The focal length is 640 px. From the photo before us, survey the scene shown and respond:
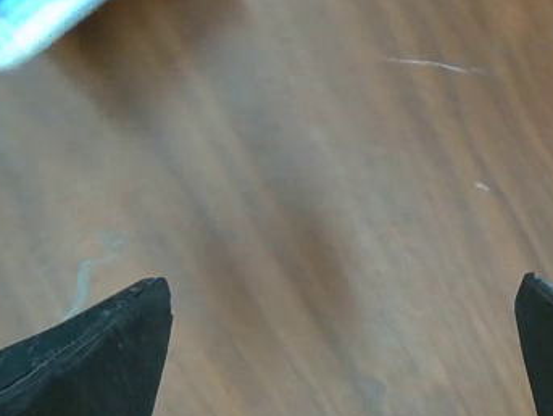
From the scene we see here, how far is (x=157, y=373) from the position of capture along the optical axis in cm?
14.3

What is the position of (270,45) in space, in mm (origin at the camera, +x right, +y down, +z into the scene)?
(-2, -69, 274)

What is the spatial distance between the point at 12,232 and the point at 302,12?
15.1cm

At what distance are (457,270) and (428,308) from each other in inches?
0.86

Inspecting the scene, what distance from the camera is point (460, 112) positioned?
0.916 feet

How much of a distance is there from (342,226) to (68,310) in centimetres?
11.9

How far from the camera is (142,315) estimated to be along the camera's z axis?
0.439 feet

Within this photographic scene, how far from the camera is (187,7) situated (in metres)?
0.272

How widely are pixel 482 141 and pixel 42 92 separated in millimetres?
189

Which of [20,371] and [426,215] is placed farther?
[426,215]

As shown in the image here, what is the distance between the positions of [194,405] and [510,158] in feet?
0.581

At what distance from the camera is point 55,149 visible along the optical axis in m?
0.270

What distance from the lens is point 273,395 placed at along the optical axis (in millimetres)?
276

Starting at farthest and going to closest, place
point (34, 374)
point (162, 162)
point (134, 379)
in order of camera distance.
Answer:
point (162, 162) → point (134, 379) → point (34, 374)

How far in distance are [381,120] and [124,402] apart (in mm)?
188

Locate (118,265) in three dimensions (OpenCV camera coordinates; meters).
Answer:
(-0.065, 0.024, 0.272)

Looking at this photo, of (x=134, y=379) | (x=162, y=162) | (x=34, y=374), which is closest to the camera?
(x=34, y=374)

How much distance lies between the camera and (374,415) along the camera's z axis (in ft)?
0.912

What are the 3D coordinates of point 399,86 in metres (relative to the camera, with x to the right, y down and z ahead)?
(0.054, -0.054, 0.278)

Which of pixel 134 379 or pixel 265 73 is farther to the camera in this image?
pixel 265 73

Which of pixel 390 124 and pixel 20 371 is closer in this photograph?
pixel 20 371

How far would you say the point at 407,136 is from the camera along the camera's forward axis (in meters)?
0.278

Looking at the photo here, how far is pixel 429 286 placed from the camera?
0.915 feet
